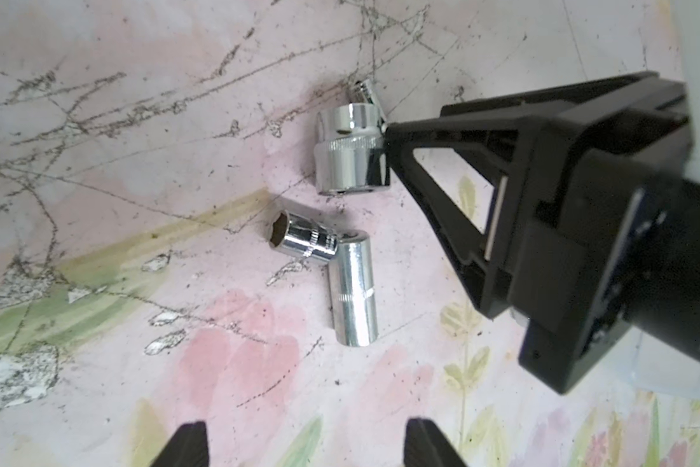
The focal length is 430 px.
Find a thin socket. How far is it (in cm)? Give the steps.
Pixel: (350, 273)
Edge pixels: (346, 232), (357, 346)
Apparent size = sqrt((357 - 346)^2 + (346 - 232)^2) = 115 px
True size ≈ 4.9 cm
Distance from the camera = focal length * true size / apparent size = 430 * 4.9 / 115 = 18.3 cm
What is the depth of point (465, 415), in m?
0.256
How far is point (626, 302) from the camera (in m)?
0.115
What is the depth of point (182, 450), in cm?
8.3
